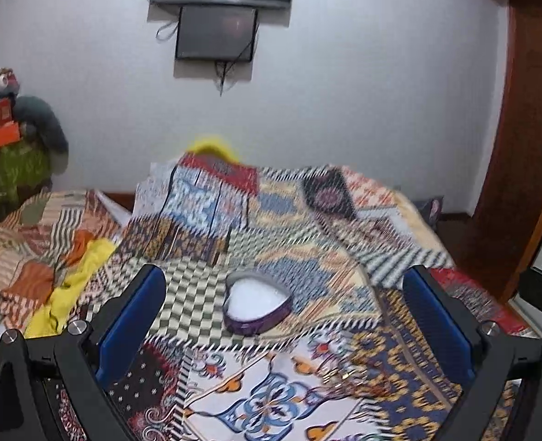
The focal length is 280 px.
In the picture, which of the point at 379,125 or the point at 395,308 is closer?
the point at 395,308

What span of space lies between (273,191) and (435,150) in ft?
4.833

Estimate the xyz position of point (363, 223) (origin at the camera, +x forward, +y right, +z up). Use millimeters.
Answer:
(750, 253, -12)

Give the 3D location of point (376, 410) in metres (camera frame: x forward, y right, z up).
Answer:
(0.213, 0.096, -0.185)

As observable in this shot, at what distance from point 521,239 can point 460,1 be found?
1732 millimetres

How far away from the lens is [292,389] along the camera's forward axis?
0.253m

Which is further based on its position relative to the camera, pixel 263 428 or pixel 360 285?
pixel 360 285

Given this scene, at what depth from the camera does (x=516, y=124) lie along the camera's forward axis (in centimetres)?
138.4

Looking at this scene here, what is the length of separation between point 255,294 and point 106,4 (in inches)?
64.32

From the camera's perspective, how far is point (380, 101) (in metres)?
1.499

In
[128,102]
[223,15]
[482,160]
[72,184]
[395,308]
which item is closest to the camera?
[395,308]

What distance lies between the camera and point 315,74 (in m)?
1.379

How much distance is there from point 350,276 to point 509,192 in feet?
6.410

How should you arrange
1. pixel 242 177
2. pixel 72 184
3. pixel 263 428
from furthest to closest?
pixel 72 184, pixel 242 177, pixel 263 428

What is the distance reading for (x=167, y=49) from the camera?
1.204 m

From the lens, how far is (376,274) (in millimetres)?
433

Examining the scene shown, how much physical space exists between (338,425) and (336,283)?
0.795 ft

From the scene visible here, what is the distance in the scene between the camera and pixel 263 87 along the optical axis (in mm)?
1384

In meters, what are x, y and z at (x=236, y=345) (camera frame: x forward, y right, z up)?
(0.346, -0.046, -0.165)

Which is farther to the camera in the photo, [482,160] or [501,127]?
[482,160]

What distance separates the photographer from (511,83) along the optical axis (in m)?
1.352

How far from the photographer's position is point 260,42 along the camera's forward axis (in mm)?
1261

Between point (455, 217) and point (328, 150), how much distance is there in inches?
53.49
